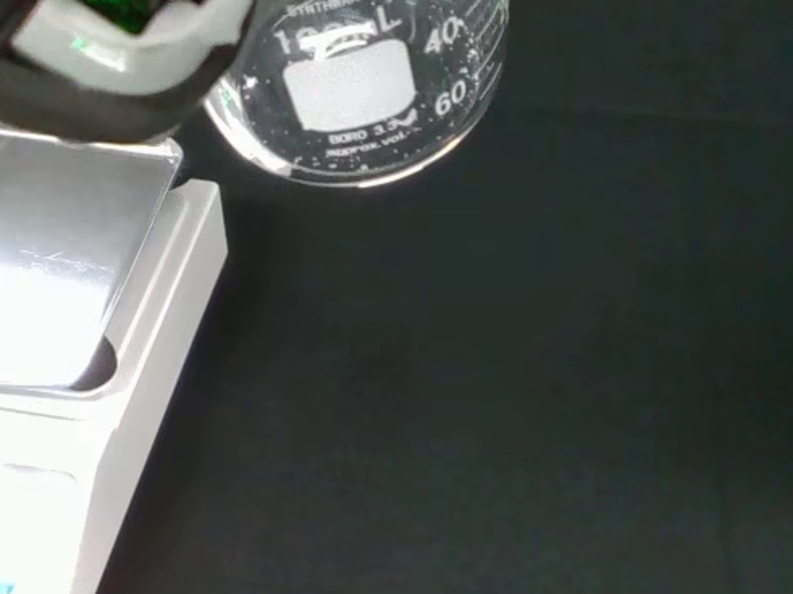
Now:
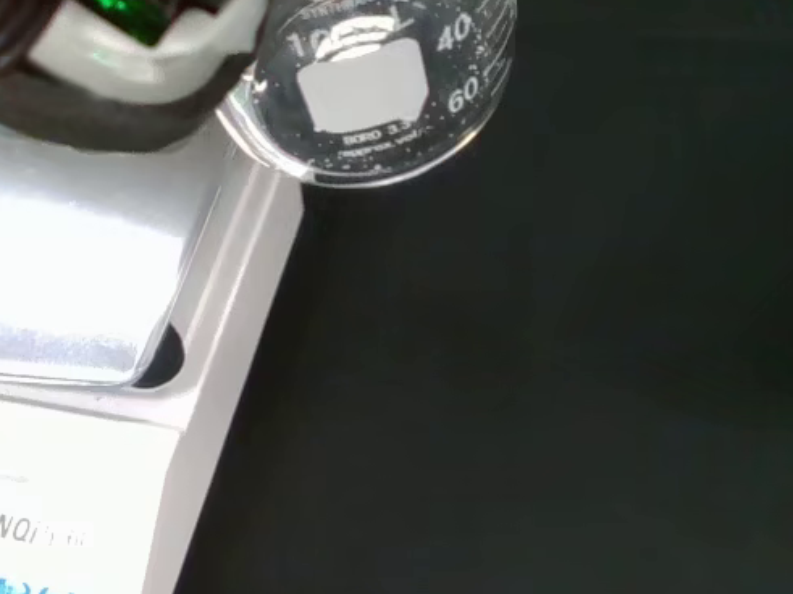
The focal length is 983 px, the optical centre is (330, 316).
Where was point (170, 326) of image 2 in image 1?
[104, 338]
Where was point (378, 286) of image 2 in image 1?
[294, 313]
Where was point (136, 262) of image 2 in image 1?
[75, 286]
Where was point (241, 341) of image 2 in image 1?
[169, 358]
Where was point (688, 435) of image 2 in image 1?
[556, 436]
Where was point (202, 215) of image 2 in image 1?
[135, 246]
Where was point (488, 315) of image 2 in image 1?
[389, 338]
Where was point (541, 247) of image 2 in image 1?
[437, 280]
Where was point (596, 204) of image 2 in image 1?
[485, 243]
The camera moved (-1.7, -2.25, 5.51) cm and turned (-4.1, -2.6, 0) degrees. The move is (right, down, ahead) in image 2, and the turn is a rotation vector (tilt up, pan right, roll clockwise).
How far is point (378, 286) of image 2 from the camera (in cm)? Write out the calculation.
In image 1: (294, 313)
Lens distortion: small
With the camera's turn undone = (294, 313) rotated by (4.1, 2.6, 0) degrees = (339, 243)
Parallax in y = 243 - 286 = -43 px
Pixels from centre = 243 - 316 = -73 px
Depth = (focal length · move down - pixels from centre · move ahead) / parallax = (983 · (-2.25) - (-73) · 5.51) / (-43) = (-2211.75 - (-402.23)) / (-43) = -1809.52 / (-43) = 42.1 cm
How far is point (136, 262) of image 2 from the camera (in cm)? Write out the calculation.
In image 1: (75, 286)
Lens distortion: small
With the camera's turn undone = (75, 286) rotated by (4.1, 2.6, 0) degrees = (121, 216)
Parallax in y = 216 - 262 = -46 px
Pixels from centre = 216 - 316 = -100 px
Depth = (focal length · move down - pixels from centre · move ahead) / parallax = (983 · (-2.25) - (-100) · 5.51) / (-46) = (-2211.75 - (-551)) / (-46) = -1660.75 / (-46) = 36.1 cm
